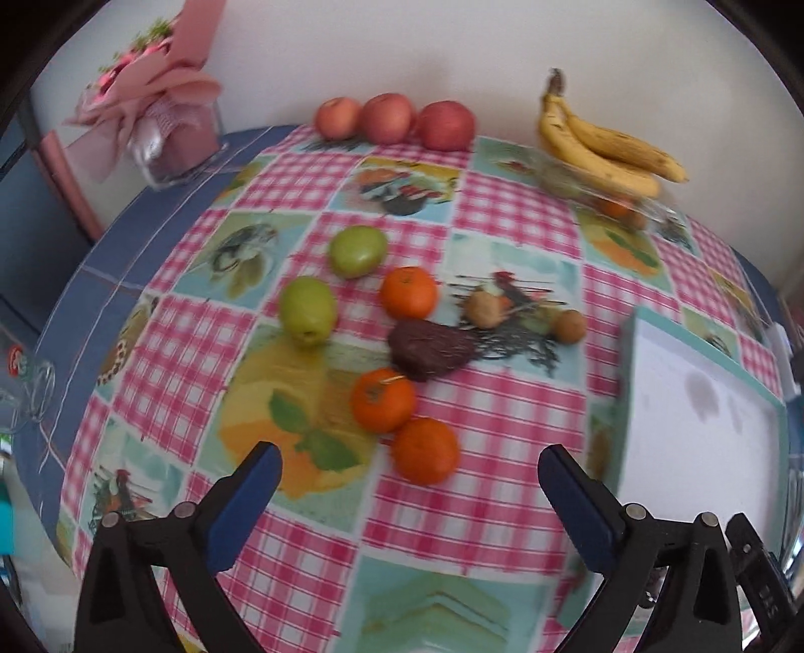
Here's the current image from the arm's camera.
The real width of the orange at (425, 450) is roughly 34mm.
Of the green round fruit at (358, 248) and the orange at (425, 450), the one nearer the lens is the orange.
